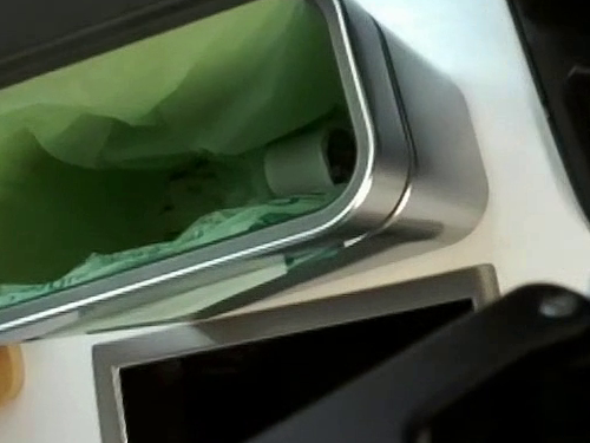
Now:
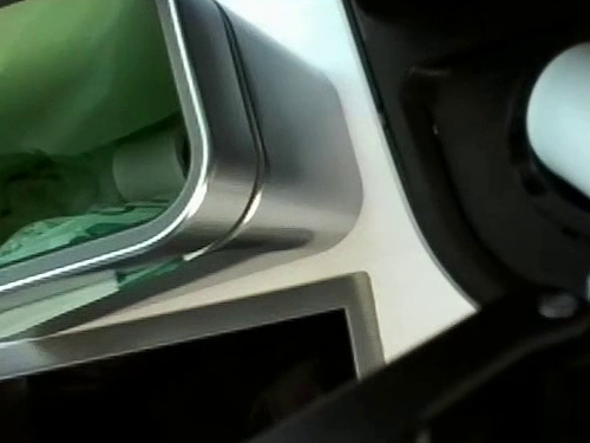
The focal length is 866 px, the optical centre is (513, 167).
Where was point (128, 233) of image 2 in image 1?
[298, 221]
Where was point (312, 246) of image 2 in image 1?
[442, 239]
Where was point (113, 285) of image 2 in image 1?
[283, 268]
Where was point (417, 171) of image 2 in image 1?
[576, 160]
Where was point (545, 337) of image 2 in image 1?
on the gripper
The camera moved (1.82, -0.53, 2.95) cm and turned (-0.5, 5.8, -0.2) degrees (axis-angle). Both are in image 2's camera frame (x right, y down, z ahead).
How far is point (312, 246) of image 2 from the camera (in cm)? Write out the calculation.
In image 1: (442, 239)
Lens distortion: small
Without the rotation = (442, 239) rotated by (0.5, -5.8, 0.2) degrees = (353, 232)
Shift in x = 353 − 312 = 41 px
Pixels from centre = 353 − 513 = -160 px
Depth = (focal length × move right − pixels from centre × move ahead) ÷ shift = (866 × 1.82 − (-160) × 2.95) ÷ 41 = (1576.12 − (-472)) ÷ 41 = 2048.12 ÷ 41 = 50.0 cm
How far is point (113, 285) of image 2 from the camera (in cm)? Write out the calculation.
In image 1: (283, 268)
Lens distortion: small
Without the rotation = (283, 268) rotated by (0.5, -5.8, 0.2) degrees = (186, 263)
Shift in x = 186 − 113 = 73 px
Pixels from centre = 186 − 513 = -327 px
Depth = (focal length × move right − pixels from centre × move ahead) ÷ shift = (866 × 1.82 − (-327) × 2.95) ÷ 73 = (1576.12 − (-964.65)) ÷ 73 = 2540.77 ÷ 73 = 34.8 cm
